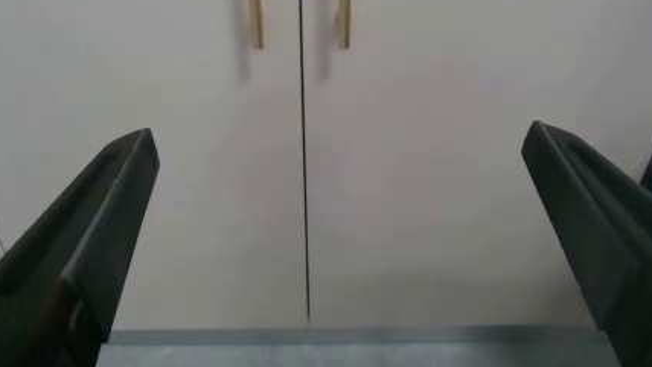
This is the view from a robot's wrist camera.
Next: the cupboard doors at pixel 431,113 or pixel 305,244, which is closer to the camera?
It's the cupboard doors at pixel 431,113.
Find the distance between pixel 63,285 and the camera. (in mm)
77 mm or so.
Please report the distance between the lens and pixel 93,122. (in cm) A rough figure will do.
About 53 cm from the camera.
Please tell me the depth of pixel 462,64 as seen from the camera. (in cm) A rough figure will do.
It's 51 cm away.
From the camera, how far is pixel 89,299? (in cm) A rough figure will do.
8 cm.
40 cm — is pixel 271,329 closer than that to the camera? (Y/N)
N
